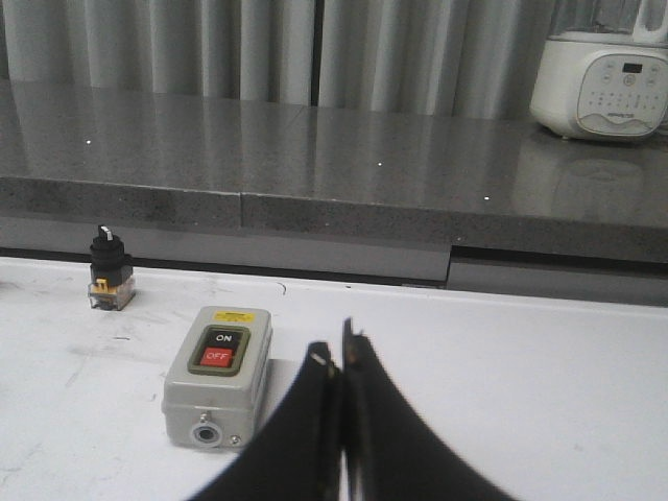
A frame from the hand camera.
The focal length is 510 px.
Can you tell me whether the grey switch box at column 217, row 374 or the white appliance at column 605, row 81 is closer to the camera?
grey switch box
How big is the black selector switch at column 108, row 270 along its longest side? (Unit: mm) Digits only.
73
